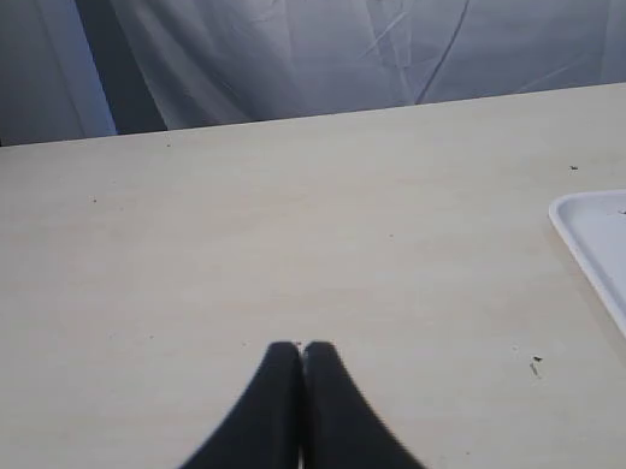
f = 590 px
Tell me the distance between the camera and the spot at pixel (370, 88). In centimetres, please. Tell me briefly.
Answer: 81.3cm, roughly.
How much distance separates the camera from the spot at pixel (120, 288)? In centimetres, please. Tell me briefly.
Answer: 43.7cm from the camera.
Is the spot at pixel (222, 155) less than 80cm away from where the picture was taken? True or false?
Answer: true
how far is the spot at pixel (64, 453) from the spot at pixel (389, 315) in real life
In centimetres, please. Tell me briefly.
Answer: Around 20.5cm, point to point.
